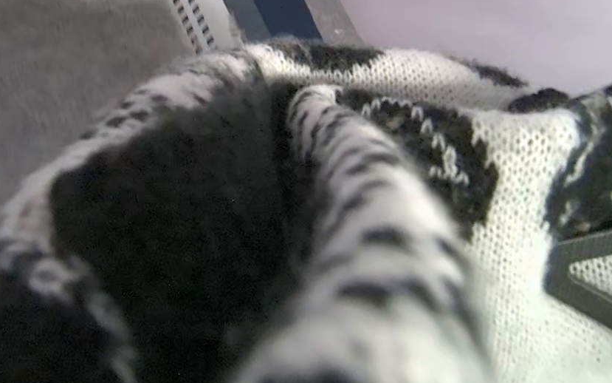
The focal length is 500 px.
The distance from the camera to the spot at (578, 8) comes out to 655 mm.
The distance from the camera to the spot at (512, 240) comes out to 175 mm.
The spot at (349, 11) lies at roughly 829 mm from the camera.
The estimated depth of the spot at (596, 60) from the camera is 659 mm.
